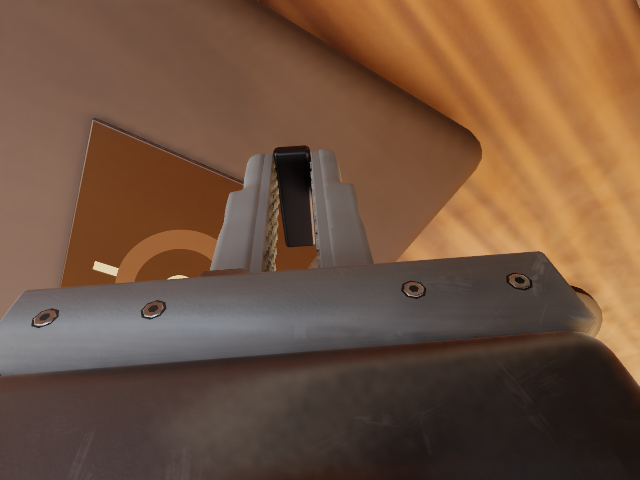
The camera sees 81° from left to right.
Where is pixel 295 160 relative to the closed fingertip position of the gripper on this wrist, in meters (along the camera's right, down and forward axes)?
(0.001, -0.003, -0.010)

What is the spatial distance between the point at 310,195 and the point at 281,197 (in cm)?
1.3

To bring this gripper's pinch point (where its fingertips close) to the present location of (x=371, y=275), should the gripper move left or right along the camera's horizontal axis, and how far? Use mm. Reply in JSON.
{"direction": "right", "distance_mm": 22}

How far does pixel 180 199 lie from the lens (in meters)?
0.214

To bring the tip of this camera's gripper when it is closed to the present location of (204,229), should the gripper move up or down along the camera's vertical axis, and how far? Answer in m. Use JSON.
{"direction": "down", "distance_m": 0.022}

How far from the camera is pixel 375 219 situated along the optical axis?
0.766ft

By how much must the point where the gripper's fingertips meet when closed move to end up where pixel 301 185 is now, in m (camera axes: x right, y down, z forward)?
(0.003, 0.006, -0.003)

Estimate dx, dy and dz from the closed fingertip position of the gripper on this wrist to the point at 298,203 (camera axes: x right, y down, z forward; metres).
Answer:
(0.002, 0.013, 0.003)

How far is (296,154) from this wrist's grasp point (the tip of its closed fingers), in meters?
0.013

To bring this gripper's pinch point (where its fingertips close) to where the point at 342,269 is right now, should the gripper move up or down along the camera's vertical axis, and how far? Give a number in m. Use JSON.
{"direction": "down", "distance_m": 0.035}

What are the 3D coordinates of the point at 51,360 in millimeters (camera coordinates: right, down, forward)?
(-46, 21, 64)

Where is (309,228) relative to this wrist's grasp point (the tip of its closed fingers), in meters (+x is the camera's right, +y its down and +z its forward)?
(0.006, 0.024, 0.011)

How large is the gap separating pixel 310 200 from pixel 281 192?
0.043 ft

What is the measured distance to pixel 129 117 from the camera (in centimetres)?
18.7

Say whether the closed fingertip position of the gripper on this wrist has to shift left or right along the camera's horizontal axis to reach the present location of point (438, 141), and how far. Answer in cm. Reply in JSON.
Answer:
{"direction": "right", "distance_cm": 7.6}

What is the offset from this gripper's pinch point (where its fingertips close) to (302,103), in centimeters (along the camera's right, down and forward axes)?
(0.2, -4.0, 2.7)

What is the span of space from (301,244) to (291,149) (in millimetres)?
48

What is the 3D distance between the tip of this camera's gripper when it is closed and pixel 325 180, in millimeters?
31

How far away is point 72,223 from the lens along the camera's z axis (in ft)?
0.724

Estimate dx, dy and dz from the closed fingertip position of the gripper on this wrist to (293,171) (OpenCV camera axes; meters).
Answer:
(0.000, 0.001, -0.007)
